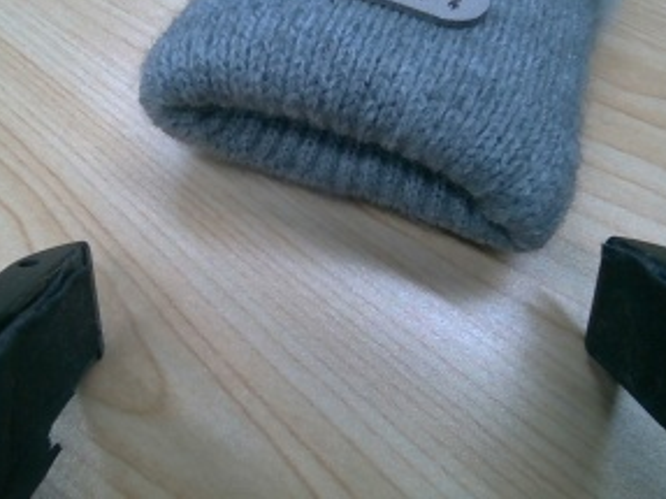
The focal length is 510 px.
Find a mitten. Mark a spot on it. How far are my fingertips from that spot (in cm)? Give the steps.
Where the fingertips would meet: at (335, 259), depth ≈ 11.2 cm
Mitten: at (404, 110), depth ≈ 8.3 cm
Forward = object depth − fingertip depth = 8.3 − 11.2 = -2.9 cm
Right of the fingertips ≈ 0.9 cm
Down from the fingertips ≈ -2.7 cm
Total distance = √(forward² + right² + down²) = √((-2.9)² + 0.9² + (-2.7)²) = 4.1 cm
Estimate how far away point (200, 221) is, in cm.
10.9
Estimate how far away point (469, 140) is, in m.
0.083
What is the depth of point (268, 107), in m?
0.089
